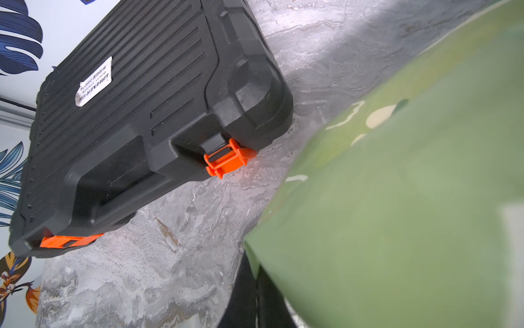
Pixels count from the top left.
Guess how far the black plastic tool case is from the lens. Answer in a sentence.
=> The black plastic tool case appears at a camera distance of 15.1 cm.
